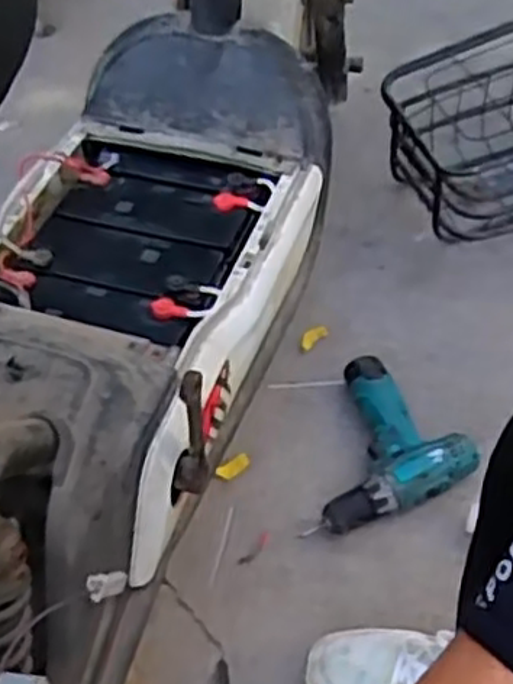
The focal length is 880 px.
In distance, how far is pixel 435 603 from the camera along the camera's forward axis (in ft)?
2.931

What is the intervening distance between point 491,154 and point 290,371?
0.460 metres

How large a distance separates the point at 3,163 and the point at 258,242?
27.71 inches

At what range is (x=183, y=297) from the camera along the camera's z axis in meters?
0.766

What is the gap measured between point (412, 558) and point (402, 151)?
590 millimetres

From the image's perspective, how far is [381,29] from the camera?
1.581 meters

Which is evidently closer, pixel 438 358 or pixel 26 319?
pixel 26 319

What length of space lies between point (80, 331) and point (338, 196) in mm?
632

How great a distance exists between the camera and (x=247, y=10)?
103.2 cm

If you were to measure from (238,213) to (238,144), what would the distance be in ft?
0.279

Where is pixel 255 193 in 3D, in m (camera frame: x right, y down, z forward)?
(0.000, -0.142, 0.863)

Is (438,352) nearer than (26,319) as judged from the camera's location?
No

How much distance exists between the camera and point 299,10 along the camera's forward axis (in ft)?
3.372

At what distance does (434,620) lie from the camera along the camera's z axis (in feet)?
2.908

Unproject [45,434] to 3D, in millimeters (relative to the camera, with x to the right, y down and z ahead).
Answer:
(-142, 63, 598)

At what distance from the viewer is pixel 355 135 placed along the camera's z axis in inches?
52.84

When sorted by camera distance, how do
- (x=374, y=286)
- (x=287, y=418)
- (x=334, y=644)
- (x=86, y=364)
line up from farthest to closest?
(x=374, y=286) > (x=287, y=418) > (x=334, y=644) > (x=86, y=364)

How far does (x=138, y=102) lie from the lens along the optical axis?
90.7 cm

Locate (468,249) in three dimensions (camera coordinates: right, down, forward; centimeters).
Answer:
(28.7, -12.3, 119.7)

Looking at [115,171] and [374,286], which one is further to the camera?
[374,286]

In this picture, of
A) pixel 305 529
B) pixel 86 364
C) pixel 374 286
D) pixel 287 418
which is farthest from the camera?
pixel 374 286

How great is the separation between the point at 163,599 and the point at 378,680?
0.244m

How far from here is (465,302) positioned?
1169 millimetres
